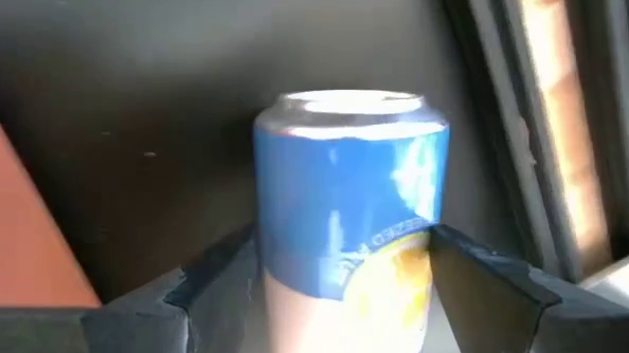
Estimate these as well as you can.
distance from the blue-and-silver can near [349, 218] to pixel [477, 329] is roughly 4cm
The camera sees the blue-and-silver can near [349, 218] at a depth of 9cm.
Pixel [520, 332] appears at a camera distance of 6cm.
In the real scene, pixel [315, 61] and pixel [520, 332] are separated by 10cm, point to point.
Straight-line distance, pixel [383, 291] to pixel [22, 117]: 13cm.
